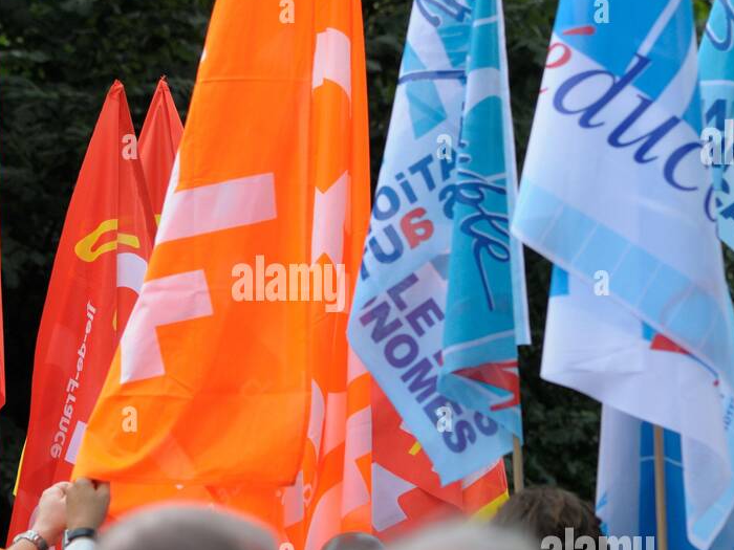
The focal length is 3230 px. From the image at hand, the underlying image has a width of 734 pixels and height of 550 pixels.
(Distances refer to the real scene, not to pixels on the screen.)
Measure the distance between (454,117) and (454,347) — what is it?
1741 millimetres

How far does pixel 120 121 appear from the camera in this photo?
1528 cm

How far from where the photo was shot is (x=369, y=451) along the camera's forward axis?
11.6 m

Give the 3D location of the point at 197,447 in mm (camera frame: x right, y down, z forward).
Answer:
(-525, 537, 10013)

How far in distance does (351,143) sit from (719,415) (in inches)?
154

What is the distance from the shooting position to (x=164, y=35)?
2548 centimetres

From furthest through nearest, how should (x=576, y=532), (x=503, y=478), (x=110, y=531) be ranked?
(x=503, y=478) → (x=576, y=532) → (x=110, y=531)

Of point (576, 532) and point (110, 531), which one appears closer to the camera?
point (110, 531)

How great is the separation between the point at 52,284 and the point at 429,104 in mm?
3298

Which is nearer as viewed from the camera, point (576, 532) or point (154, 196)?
point (576, 532)

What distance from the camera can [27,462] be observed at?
544 inches

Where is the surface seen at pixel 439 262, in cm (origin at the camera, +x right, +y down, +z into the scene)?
(26, -5, 1167)

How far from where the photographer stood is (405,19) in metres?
26.1

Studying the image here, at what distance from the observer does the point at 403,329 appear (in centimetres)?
1140

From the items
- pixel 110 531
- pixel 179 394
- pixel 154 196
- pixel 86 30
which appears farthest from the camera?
pixel 86 30

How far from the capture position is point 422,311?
1150 centimetres

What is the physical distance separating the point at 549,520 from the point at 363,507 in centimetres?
342

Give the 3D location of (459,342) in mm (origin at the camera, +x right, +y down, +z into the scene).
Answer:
(309, 224, 10782)

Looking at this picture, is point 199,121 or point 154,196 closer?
point 199,121

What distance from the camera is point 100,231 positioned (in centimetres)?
1500

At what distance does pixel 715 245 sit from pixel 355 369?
320 cm

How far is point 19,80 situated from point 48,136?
483 millimetres

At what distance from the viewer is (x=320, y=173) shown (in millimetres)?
12133
